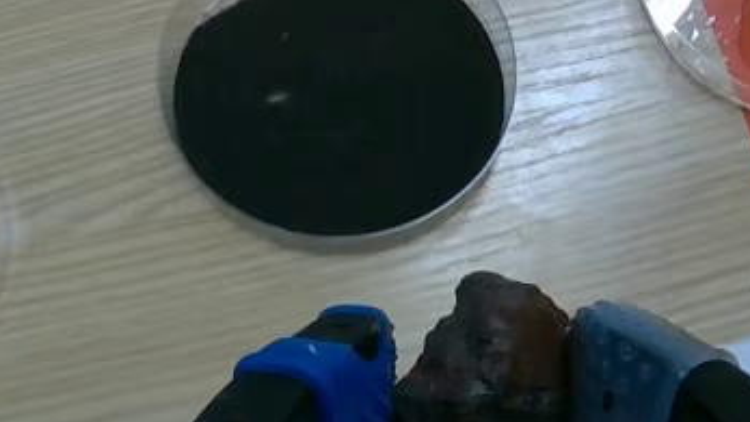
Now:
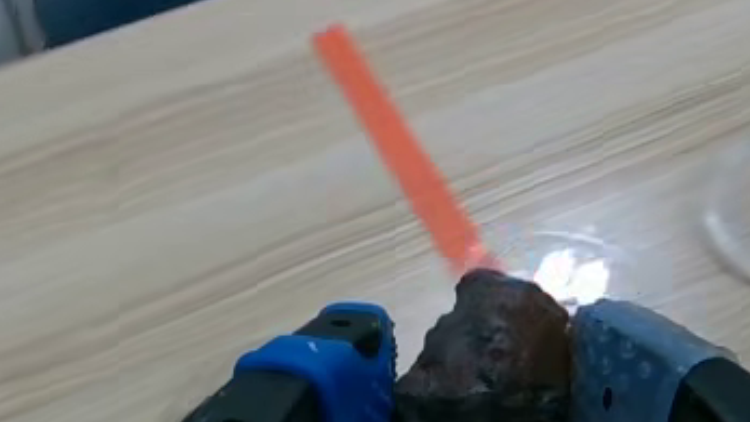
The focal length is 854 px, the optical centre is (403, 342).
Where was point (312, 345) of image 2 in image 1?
on the gripper
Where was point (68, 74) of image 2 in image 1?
out of view
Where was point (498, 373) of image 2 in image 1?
moved
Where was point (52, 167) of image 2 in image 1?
out of view
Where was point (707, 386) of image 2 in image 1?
on the gripper
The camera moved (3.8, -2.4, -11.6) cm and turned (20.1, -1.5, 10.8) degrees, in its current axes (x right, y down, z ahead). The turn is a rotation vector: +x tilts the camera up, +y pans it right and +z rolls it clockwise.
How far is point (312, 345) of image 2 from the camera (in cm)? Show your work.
In image 1: it moves with the camera, so can't triangulate
Depth ≈ 11.9 cm
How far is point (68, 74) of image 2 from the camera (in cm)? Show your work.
In image 1: out of view, so can't triangulate
Depth ≈ 47.9 cm
